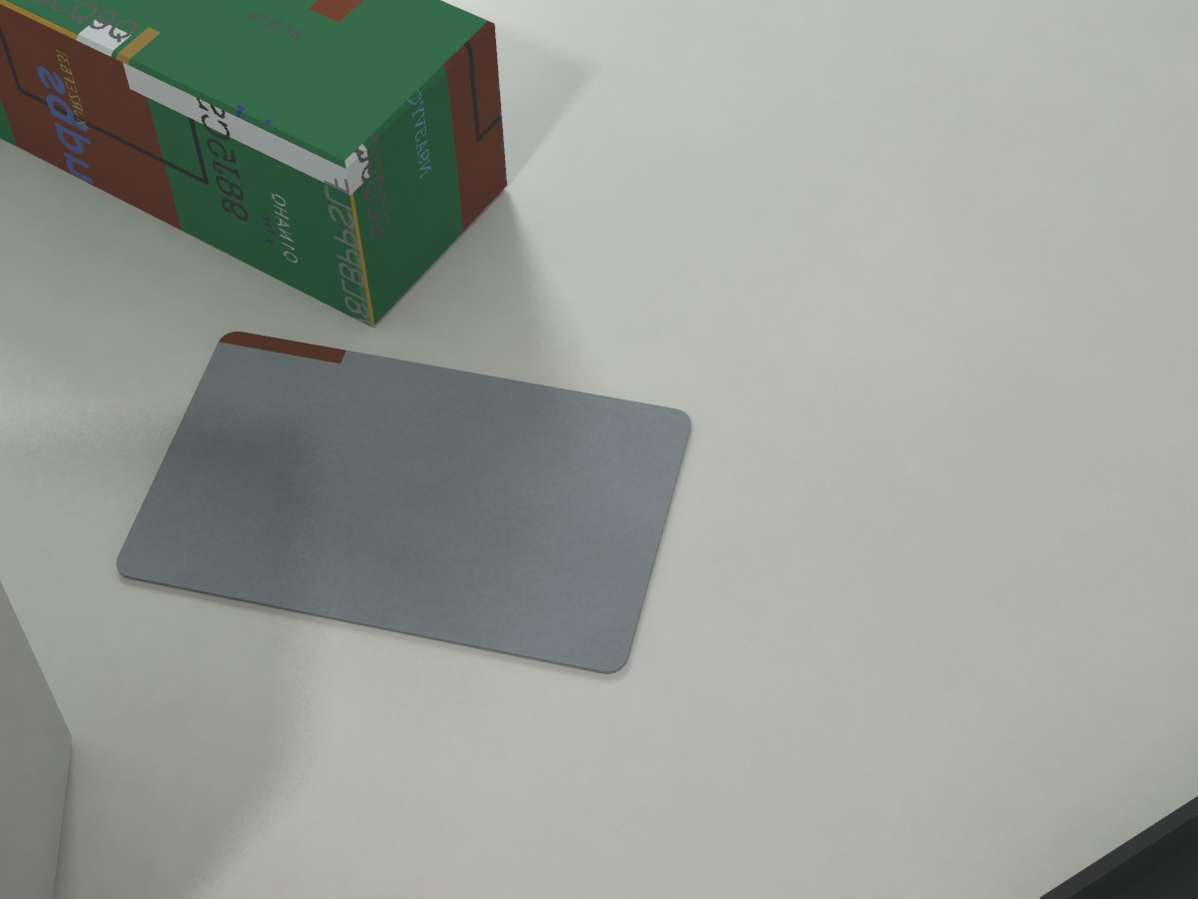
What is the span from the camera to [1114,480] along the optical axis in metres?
0.337

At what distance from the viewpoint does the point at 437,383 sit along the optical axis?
1.153 ft

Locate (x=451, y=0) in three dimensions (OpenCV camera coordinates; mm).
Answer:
(-30, -93, 415)

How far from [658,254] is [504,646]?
3.50 inches

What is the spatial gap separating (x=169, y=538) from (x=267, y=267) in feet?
0.196

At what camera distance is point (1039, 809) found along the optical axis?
30.0cm

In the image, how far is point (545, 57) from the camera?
0.404m

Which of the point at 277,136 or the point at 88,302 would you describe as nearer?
the point at 277,136

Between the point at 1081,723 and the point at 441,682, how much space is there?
0.326 ft

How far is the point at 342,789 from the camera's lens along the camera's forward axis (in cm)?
30.4

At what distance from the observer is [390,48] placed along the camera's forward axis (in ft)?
1.131

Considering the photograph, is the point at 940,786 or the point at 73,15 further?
the point at 73,15

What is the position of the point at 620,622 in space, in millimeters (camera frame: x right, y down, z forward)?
(3, 28, 321)

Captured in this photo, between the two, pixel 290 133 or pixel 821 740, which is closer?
pixel 821 740

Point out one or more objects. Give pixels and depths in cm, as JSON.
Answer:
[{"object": "card", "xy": [413, 500], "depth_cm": 33.6}]

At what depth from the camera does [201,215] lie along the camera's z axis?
0.367 meters

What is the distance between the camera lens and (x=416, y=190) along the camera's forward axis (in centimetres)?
35.2

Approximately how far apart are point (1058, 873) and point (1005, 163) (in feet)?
0.482
